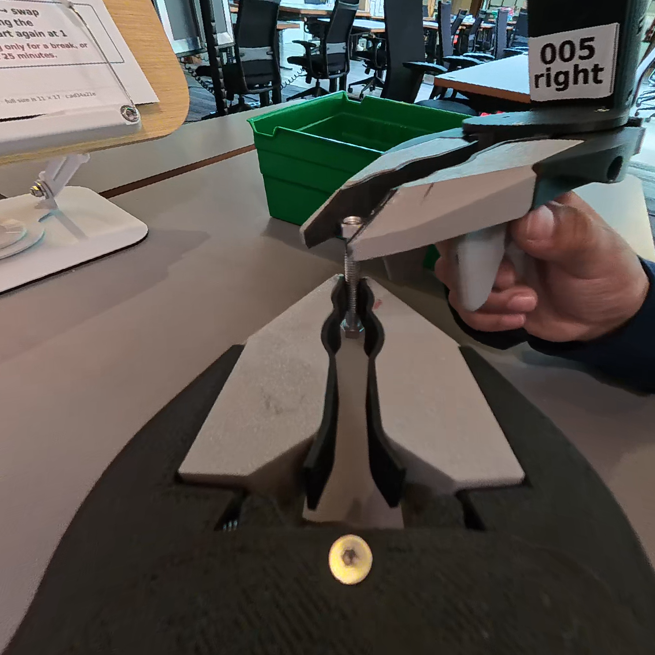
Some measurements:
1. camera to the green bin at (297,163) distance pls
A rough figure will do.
34 centimeters
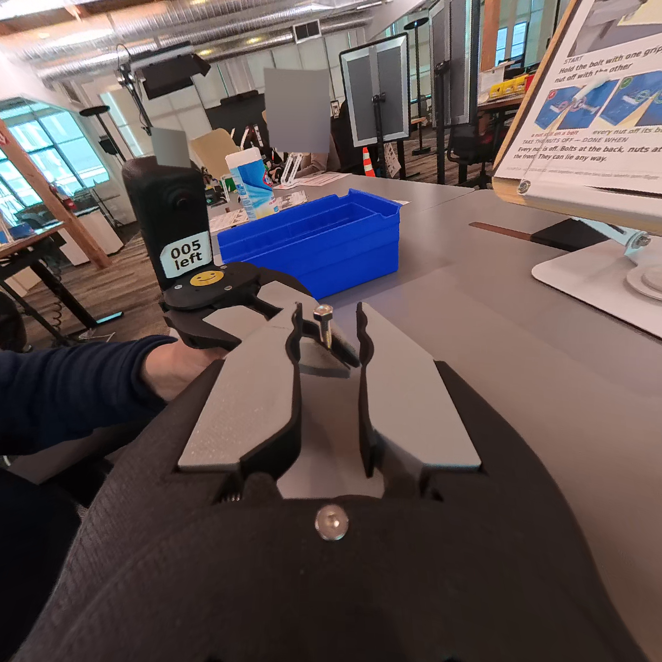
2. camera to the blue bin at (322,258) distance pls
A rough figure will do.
40 centimeters
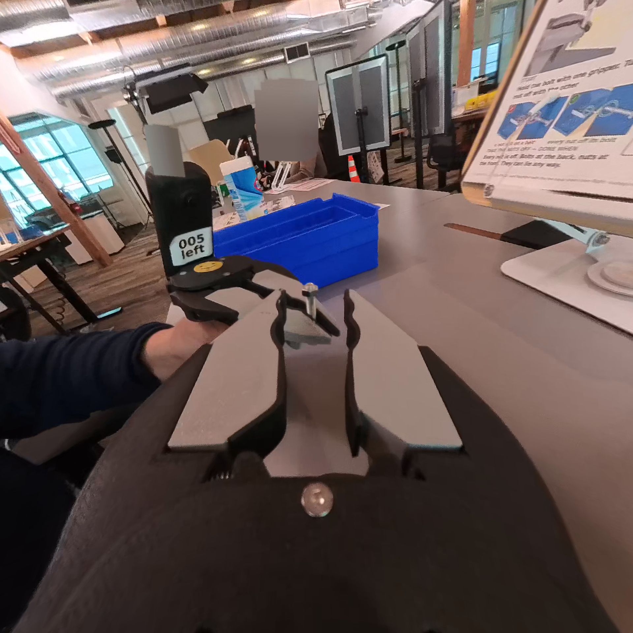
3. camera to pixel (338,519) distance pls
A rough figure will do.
5 centimeters
